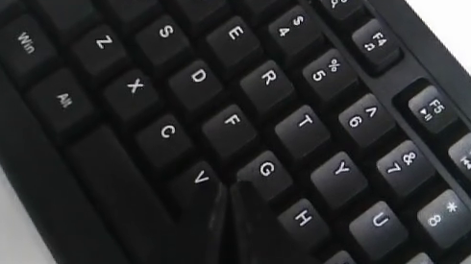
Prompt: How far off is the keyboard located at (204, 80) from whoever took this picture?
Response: 15.6 centimeters

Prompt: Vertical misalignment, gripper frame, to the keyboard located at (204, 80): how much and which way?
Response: up by 2.8 centimeters

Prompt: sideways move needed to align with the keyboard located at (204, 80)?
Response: left by 0.7 centimeters

